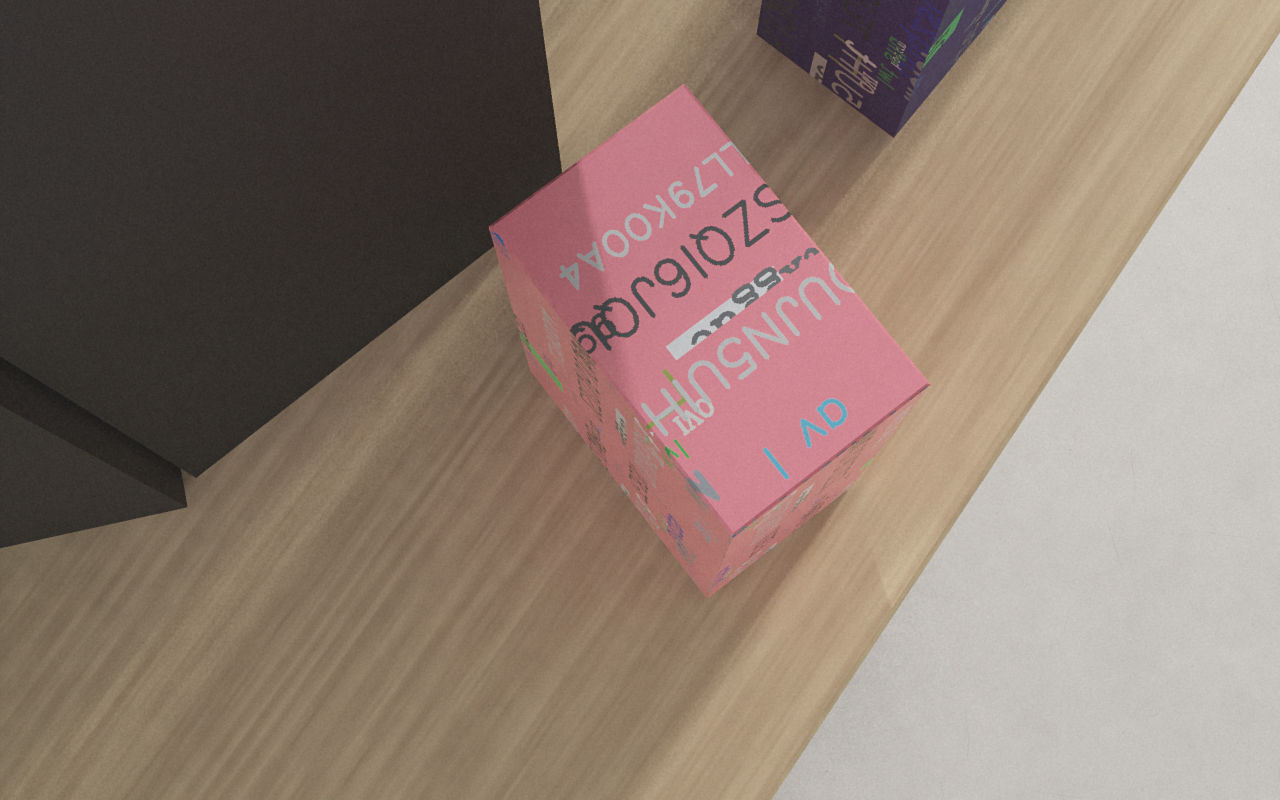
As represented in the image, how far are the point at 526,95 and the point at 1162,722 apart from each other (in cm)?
111.7

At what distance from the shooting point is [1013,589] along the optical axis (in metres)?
1.482

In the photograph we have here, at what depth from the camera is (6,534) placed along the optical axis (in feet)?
1.846

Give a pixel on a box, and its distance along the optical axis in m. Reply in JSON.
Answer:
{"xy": [700, 339], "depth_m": 0.427}

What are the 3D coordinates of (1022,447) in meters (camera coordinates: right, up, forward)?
(0.325, -0.040, 1.506)

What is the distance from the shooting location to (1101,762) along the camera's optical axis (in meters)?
1.454

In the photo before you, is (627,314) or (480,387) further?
(480,387)

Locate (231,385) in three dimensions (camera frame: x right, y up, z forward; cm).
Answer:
(-12.4, 0.4, 53.8)

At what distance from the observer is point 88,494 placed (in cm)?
53.1

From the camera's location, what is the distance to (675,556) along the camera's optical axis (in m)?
0.580

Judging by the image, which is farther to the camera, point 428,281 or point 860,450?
point 428,281

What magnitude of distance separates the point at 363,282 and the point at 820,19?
170 millimetres

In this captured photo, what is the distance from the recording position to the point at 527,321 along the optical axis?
0.500 meters

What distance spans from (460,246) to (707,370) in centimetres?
17.7

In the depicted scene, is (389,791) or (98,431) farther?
(389,791)

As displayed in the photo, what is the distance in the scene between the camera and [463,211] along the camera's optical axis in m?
0.553

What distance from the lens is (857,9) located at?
0.547 meters

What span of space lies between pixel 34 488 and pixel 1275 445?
4.026ft
